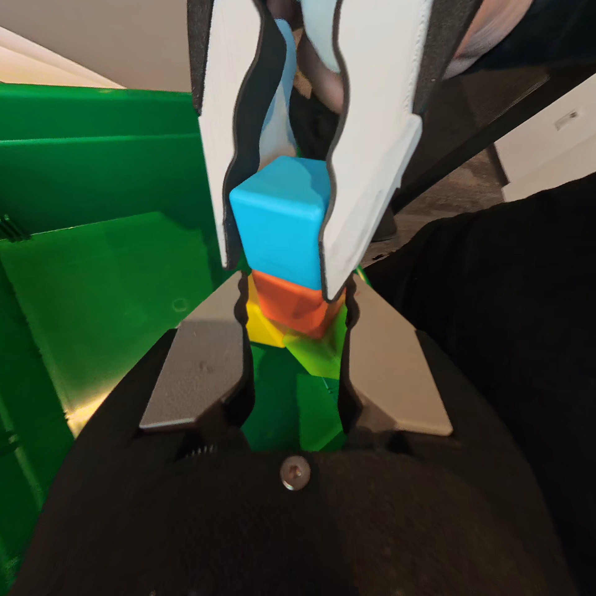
| distance camera to the point at (502, 305) | 18.6cm |
| the point at (589, 158) distance from viewpoint | 158.4cm |
| the point at (355, 398) camera distance | 6.9cm |
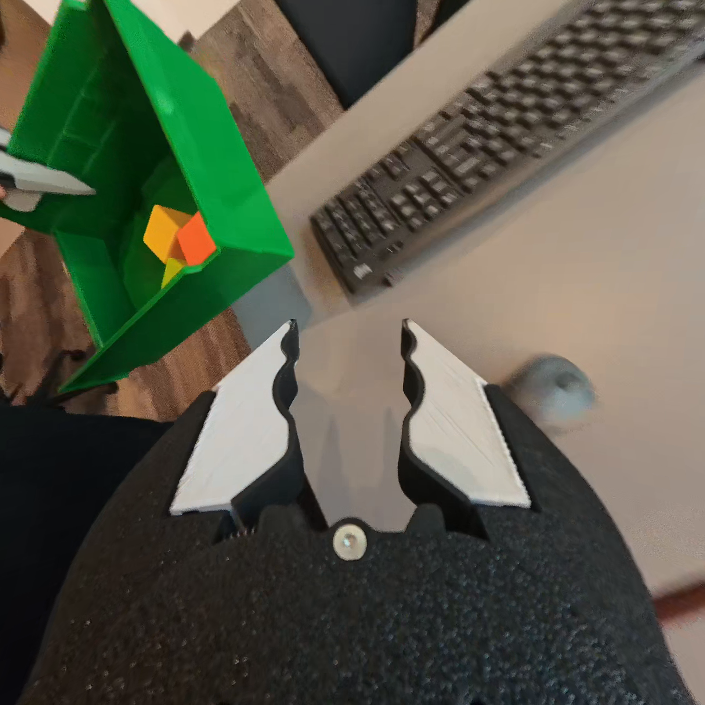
| distance camera to the point at (151, 457) | 7.1cm |
| the point at (486, 426) distance from viewpoint | 8.0cm |
| the point at (270, 259) camera distance | 25.8cm |
